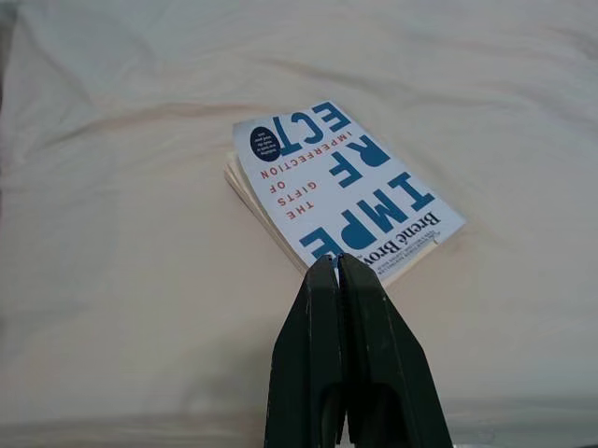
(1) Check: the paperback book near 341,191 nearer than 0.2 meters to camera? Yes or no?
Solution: No
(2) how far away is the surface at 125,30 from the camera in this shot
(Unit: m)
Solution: 0.555
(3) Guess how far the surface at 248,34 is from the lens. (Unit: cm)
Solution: 51.6
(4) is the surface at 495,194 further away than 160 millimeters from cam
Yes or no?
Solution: Yes
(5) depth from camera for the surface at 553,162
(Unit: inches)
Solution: 14.1
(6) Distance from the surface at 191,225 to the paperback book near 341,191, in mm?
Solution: 154
